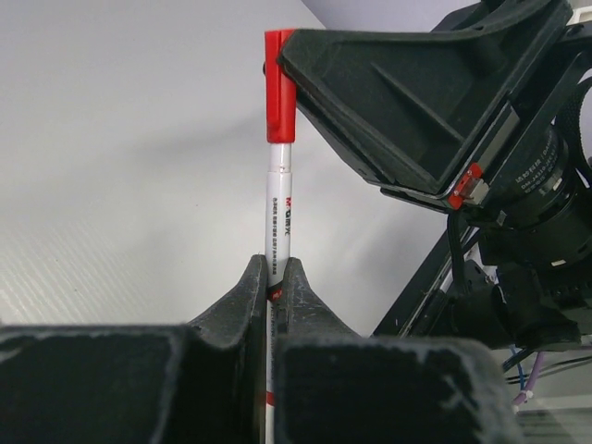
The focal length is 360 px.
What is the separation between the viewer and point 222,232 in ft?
1.097

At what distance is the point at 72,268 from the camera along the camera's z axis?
262 millimetres

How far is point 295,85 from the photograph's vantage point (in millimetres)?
130

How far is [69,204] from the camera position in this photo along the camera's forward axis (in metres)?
0.281

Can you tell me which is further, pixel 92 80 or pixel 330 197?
pixel 330 197

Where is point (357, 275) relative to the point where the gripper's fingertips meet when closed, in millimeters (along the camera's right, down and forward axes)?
(66, 36, 239)

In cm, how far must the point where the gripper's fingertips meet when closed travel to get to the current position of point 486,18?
13.4

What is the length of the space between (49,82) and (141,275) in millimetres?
198

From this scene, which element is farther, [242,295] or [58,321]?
[58,321]

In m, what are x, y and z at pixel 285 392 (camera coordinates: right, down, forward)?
(-0.001, 0.014, 0.031)

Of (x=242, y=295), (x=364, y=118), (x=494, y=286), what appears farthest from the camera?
(x=494, y=286)

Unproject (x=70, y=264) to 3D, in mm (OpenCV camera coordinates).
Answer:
(-164, 29, 262)

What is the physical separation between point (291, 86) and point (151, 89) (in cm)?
29.8

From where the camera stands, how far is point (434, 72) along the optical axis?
5.56 inches

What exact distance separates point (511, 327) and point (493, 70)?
0.281m

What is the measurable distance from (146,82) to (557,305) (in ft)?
1.330

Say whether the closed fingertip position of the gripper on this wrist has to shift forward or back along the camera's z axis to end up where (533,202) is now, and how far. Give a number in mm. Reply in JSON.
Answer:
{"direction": "forward", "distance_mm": 30}

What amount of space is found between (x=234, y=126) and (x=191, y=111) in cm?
4.8

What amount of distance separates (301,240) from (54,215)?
0.707 ft

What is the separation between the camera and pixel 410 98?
13.6 centimetres

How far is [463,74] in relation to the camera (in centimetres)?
14.6

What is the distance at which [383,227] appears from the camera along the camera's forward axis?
1.453 ft

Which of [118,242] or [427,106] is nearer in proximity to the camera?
[427,106]

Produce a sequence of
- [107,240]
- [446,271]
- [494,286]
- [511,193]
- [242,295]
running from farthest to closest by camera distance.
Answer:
[446,271] → [494,286] → [107,240] → [511,193] → [242,295]

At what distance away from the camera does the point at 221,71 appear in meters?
0.434

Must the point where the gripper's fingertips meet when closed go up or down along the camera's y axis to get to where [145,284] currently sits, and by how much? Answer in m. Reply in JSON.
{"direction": "down", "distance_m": 0.028}

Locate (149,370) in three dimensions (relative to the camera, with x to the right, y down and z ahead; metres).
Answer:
(-0.013, 0.013, 0.032)
